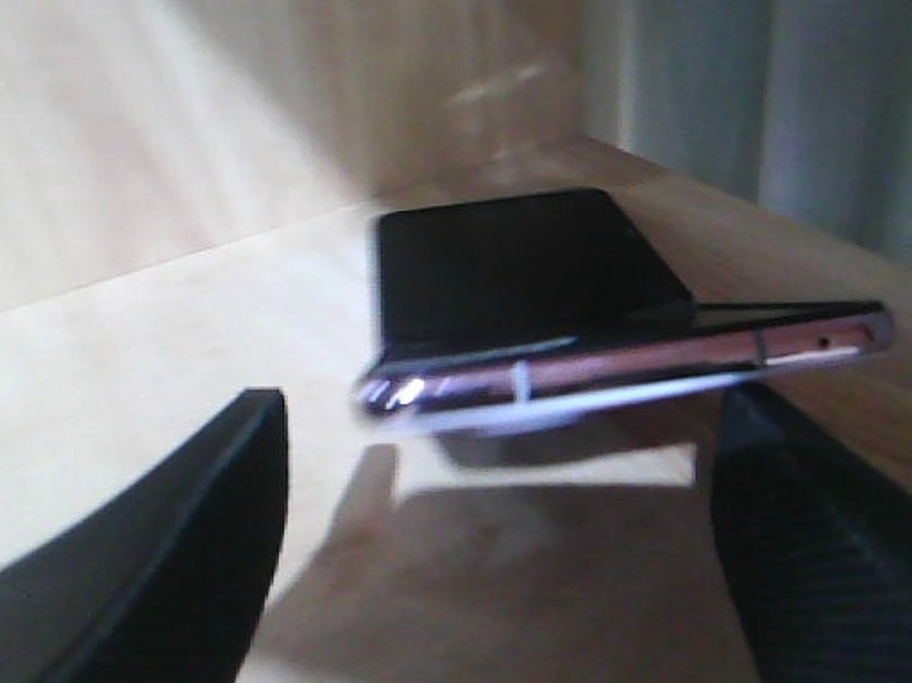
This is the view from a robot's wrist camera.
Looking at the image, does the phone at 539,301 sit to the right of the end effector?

yes

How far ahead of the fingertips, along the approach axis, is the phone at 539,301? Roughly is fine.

12 centimetres

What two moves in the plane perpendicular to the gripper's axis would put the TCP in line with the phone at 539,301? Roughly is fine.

1 centimetre right / 3 centimetres down

